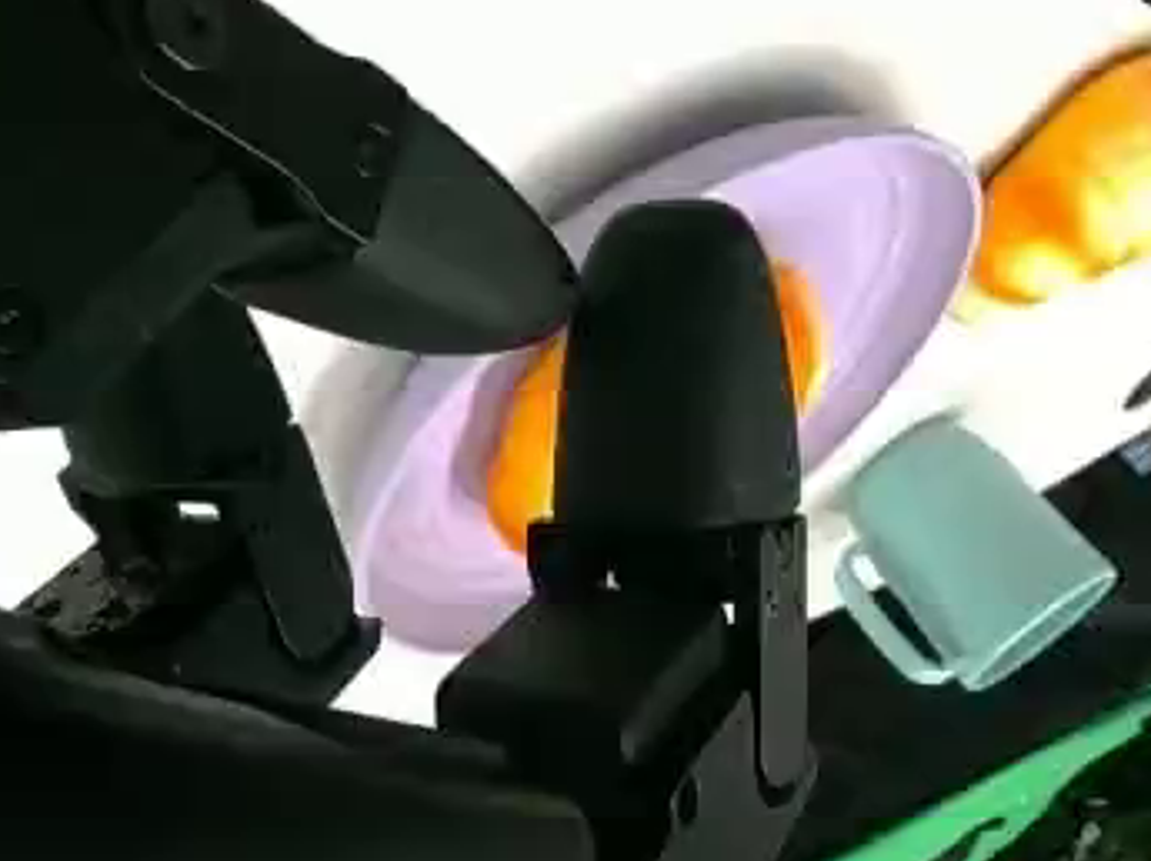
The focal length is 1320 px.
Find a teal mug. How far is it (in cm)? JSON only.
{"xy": [972, 548], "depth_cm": 51.8}
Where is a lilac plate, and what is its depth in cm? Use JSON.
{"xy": [869, 205], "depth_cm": 34.5}
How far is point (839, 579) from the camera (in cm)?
54.0
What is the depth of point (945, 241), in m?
0.36
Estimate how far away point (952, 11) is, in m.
0.31
